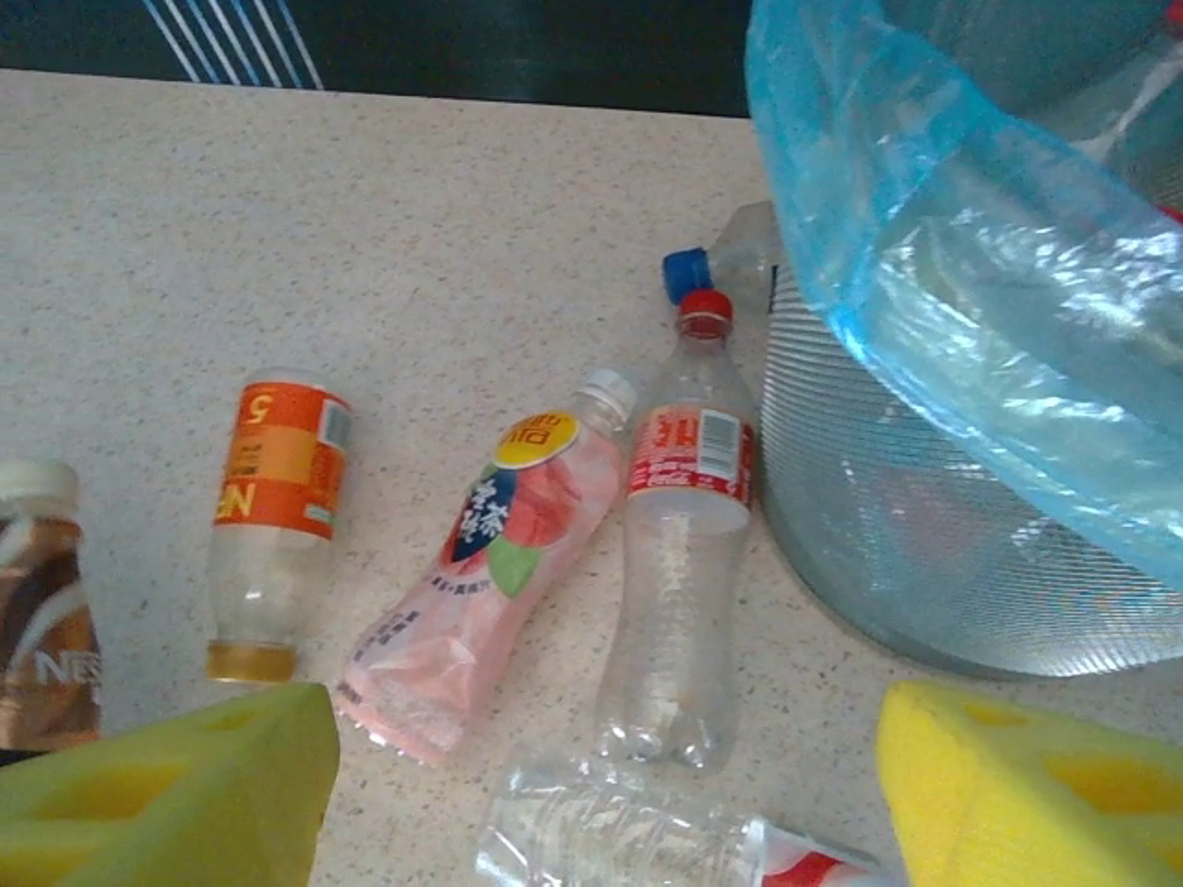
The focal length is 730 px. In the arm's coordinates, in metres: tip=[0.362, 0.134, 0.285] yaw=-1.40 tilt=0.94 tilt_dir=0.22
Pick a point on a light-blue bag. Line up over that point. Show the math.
Light-blue bag: pixel (975, 259)
Where the gripper would land: (646, 789)
Error right in the image ≈ 0.062 m
Error up in the image ≈ 0.069 m
Image right, in the arm's axes = (cos(yaw), sin(yaw)) = (cos(-1.40), sin(-1.40)) = (0.170, -0.985)
Image up, in the arm's axes = (-sin(yaw), cos(yaw)) = (0.985, 0.170)
Move = error right × image right + error up × image up = 0.062 × (0.170, -0.985) + 0.069 × (0.985, 0.170) = (0.079, -0.049) m
Target = tip + move = (0.362, 0.134) + (0.079, -0.049) = (0.441, 0.085) m
Distance to move = √(0.079² + (-0.049)²) = 0.093 m
Lined up before the move (within 0.02 m)? 0.093 ≥ 0.02, so no
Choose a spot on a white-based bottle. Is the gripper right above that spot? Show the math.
White-based bottle: pixel (668, 701)
Where the gripper would land: (646, 789)
Error right in the image ≈ 0.011 m
Error up in the image ≈ 0.035 m
Image right, in the arm's axes = (cos(yaw), sin(yaw)) = (cos(-1.40), sin(-1.40)) = (0.170, -0.985)
Image up, in the arm's axes = (-sin(yaw), cos(yaw)) = (0.985, 0.170)
Move = error right × image right + error up × image up = 0.011 × (0.170, -0.985) + 0.035 × (0.985, 0.170) = (0.036, -0.005) m
Target = tip + move = (0.362, 0.134) + (0.036, -0.005) = (0.398, 0.129) m
Distance to move = √(0.036² + (-0.005)²) = 0.036 m
Lined up (within 0.02 m)? 0.036 ≥ 0.02, so no
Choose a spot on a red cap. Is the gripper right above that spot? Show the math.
Red cap: pixel (705, 300)
Where the gripper would land: (646, 789)
Error right in the image ≈ 0.043 m
Error up in the image ≈ 0.245 m
Image right, in the arm's axes = (cos(yaw), sin(yaw)) = (cos(-1.40), sin(-1.40)) = (0.170, -0.985)
Image up, in the arm's axes = (-sin(yaw), cos(yaw)) = (0.985, 0.170)
Move = error right × image right + error up × image up = 0.043 × (0.170, -0.985) + 0.245 × (0.985, 0.170) = (0.249, -0.001) m
Target = tip + move = (0.362, 0.134) + (0.249, -0.001) = (0.611, 0.133) m
Distance to move = √(0.249² + (-0.001)²) = 0.249 m
Lined up (within 0.02 m)? 0.249 ≥ 0.02, so no
